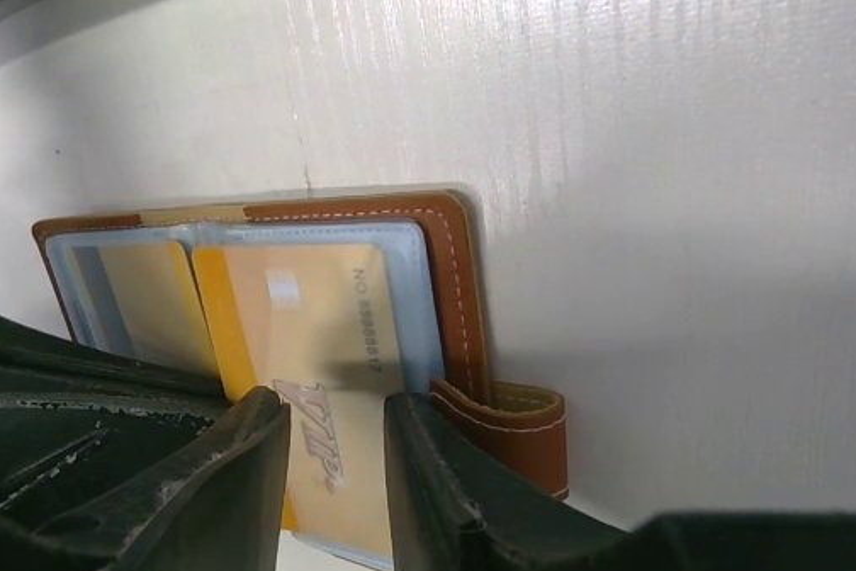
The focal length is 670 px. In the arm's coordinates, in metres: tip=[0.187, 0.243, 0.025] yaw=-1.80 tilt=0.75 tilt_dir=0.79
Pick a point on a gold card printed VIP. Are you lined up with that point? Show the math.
Gold card printed VIP: pixel (318, 359)
Spot straight below the gripper: (359, 386)
Error right in the image: about -0.011 m
Error up in the image: about 0.004 m
Image right, in the arm's axes = (cos(yaw), sin(yaw)) = (cos(-1.80), sin(-1.80)) = (-0.227, -0.974)
Image up, in the arm's axes = (-sin(yaw), cos(yaw)) = (0.974, -0.227)
Move = error right * image right + error up * image up = -0.011 * (-0.227, -0.974) + 0.004 * (0.974, -0.227) = (0.006, 0.010) m
Target = tip + move = (0.187, 0.243) + (0.006, 0.010) = (0.193, 0.253) m
Length of the move = sqrt(0.006^2 + 0.010^2) = 0.012 m
Lined up (within 0.02 m)? 0.012 < 0.02, so yes
